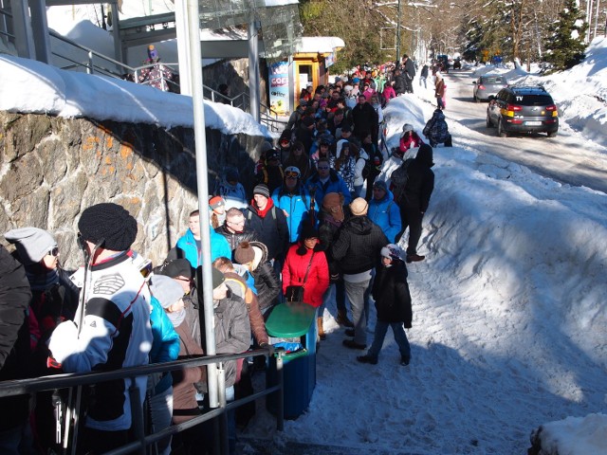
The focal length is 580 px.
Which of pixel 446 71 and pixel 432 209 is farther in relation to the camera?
pixel 446 71

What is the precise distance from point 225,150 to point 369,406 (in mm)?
4765

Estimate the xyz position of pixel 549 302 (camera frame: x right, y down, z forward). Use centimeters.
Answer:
(292, 89, 686)

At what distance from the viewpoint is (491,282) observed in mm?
7625

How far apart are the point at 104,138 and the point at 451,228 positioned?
5.76 meters

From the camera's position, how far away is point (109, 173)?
520cm

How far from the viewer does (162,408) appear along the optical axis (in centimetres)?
346

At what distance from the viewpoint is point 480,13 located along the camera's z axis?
6562cm

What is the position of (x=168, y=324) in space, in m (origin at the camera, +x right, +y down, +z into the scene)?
(-0.79, 0.57, 3.38)

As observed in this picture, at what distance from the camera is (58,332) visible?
2.56 metres

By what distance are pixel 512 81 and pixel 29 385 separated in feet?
149

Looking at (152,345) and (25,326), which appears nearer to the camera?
(25,326)

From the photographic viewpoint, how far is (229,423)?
13.9ft

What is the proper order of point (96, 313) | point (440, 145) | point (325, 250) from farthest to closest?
1. point (440, 145)
2. point (325, 250)
3. point (96, 313)

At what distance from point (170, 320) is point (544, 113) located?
19.7 metres

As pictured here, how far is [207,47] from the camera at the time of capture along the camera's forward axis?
14812mm

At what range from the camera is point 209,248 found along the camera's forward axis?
3.23m

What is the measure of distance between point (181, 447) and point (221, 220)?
8.70 feet

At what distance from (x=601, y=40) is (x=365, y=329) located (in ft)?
137

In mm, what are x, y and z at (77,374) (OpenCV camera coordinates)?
(-903, 588, 2307)

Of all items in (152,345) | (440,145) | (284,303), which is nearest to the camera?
(152,345)

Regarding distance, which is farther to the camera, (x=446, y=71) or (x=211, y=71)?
(x=446, y=71)

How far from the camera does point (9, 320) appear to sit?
2518 millimetres
